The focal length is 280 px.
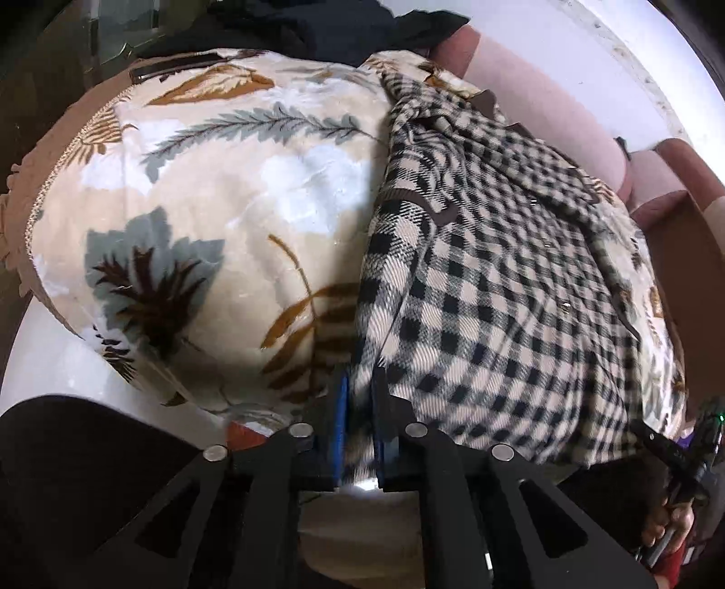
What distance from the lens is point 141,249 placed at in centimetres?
13.1

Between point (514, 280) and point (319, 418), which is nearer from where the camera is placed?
point (319, 418)

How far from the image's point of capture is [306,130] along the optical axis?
22.8cm

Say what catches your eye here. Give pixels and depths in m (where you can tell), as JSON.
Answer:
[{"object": "leaf-print blanket", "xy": [217, 218], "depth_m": 0.156}, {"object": "dark garment", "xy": [318, 26]}, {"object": "black-and-cream checked garment", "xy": [489, 290], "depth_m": 0.200}]

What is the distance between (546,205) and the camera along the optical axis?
324 mm

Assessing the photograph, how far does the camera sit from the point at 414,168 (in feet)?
0.604

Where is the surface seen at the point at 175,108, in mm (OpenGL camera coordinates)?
(-188, 197, -183)

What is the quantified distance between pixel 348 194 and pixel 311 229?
2.00 inches

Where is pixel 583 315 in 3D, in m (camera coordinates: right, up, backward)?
(0.255, -0.015, -0.245)

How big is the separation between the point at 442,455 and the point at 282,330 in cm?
11.9

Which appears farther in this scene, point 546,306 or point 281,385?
point 546,306

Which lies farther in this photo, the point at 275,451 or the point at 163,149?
the point at 163,149

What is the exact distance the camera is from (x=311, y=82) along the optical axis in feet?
0.942

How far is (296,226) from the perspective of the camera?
17.8 centimetres

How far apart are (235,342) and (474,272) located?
0.580ft

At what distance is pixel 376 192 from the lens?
0.716 ft

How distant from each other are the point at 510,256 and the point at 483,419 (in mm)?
150

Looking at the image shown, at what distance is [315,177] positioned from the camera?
20.4 cm
